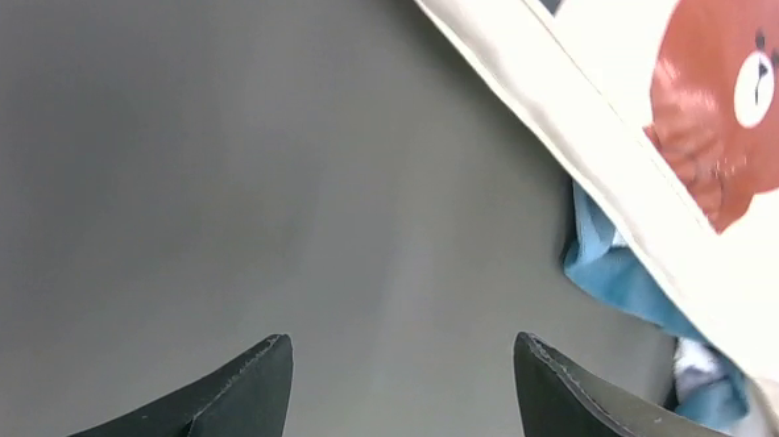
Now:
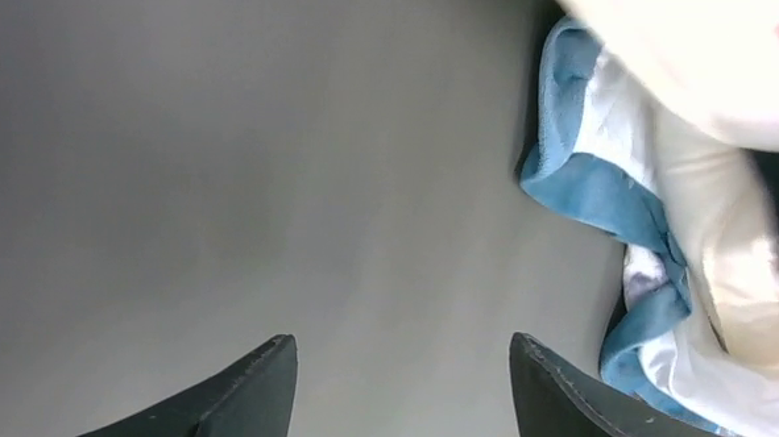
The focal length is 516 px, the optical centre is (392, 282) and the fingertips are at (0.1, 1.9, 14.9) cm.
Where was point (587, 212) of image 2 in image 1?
[631, 304]
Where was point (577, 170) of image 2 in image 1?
[620, 264]
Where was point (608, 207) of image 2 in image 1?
[653, 299]
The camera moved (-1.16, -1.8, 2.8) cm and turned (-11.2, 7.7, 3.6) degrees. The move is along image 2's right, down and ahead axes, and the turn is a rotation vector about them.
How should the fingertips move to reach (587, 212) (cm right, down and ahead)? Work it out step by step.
Same point in image 1: (631, 304)
Lens distortion: small
Without the rotation = (631, 304) rotated by (11.2, -7.7, -3.6) degrees = (551, 191)
Parallax in x = 551 - 587 = -36 px
Pixels from centre = 551 - 392 = 159 px
Depth = (focal length × move right - pixels from centre × move ahead) / parallax = (516 × (-1.16) - 159 × 2.8) / (-36) = (-598.56 - 445.2) / (-36) = -1043.76 / (-36) = 29.0 cm
Right of the camera = (x - centre x) × depth / focal length = (587 - 392) × 29.0 / 516 = 11.0 cm
Down from the camera = (y - centre y) × depth / focal length = (212 - 282) × 29.0 / 516 = -3.9 cm
Offset = (right, down, depth) - fingertips = (11.0, -3.9, 29.0) - (0.1, 1.9, 14.9) = (10.9, -5.8, 14.1) cm
Would closing now pinch that exact spot? no
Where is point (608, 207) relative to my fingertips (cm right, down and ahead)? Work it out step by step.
Same point in image 1: (653, 299)
Lens distortion: small
Without the rotation = (653, 299) rotated by (11.2, -7.7, -3.6) degrees = (572, 185)
Parallax in x = 572 - 608 = -36 px
Pixels from centre = 572 - 392 = 180 px
Depth = (focal length × move right - pixels from centre × move ahead) / parallax = (516 × (-1.16) - 180 × 2.8) / (-36) = (-598.56 - 504) / (-36) = -1102.56 / (-36) = 30.6 cm
Right of the camera = (x - centre x) × depth / focal length = (608 - 392) × 30.6 / 516 = 12.8 cm
Down from the camera = (y - centre y) × depth / focal length = (207 - 282) × 30.6 / 516 = -4.4 cm
Offset = (right, down, depth) - fingertips = (12.8, -4.4, 30.6) - (0.1, 1.9, 14.9) = (12.7, -6.3, 15.7) cm
Would closing now pinch that exact spot? no
